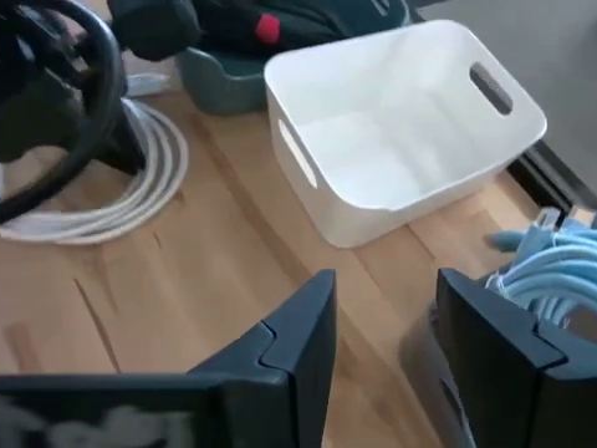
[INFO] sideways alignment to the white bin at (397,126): 2.7 centimeters to the right
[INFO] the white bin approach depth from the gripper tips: 30.4 centimeters
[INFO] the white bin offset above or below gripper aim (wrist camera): 0.6 centimeters up
